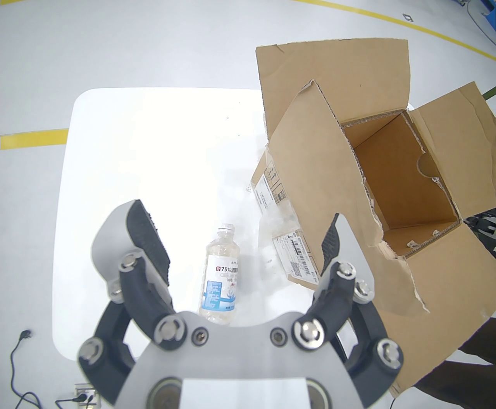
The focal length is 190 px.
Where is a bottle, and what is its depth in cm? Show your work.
Pixel: (217, 297)
Endpoints: (203, 271), (237, 275)
Span in pixels = sqrt((237 - 203)^2 + (275 - 271)^2) = 34 px
Physical span ≈ 6.0 cm
Depth = focal length * physical span / span in pixels = 190 * 6.0 / 34 = 33.5 cm
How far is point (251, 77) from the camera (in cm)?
130.0
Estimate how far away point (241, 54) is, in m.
1.34
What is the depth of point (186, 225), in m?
0.39
